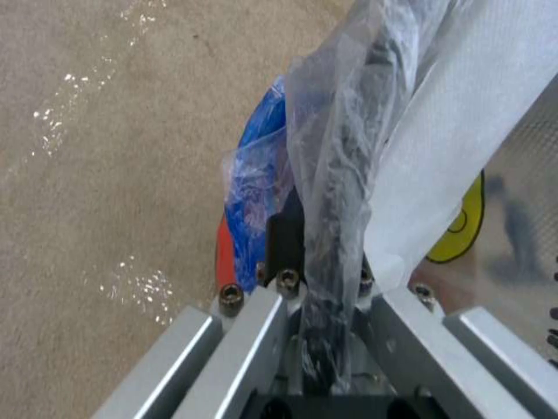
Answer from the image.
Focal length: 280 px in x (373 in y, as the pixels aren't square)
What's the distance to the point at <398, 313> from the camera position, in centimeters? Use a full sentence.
The distance from the camera to the point at <398, 313> is 7.7 centimeters.
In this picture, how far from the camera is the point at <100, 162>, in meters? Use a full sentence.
From where the picture was taken, the point at <100, 162> is about 0.367 meters away.
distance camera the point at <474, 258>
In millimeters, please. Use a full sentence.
Seen from the camera, the point at <474, 258> lies at a depth of 210 millimeters.
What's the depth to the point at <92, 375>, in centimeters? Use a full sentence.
The depth of the point at <92, 375> is 28.9 centimeters.
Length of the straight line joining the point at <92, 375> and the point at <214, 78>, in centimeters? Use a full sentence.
The actual distance between the point at <92, 375> and the point at <214, 78> is close to 36.7 centimeters.
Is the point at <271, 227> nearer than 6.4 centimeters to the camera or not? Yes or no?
No
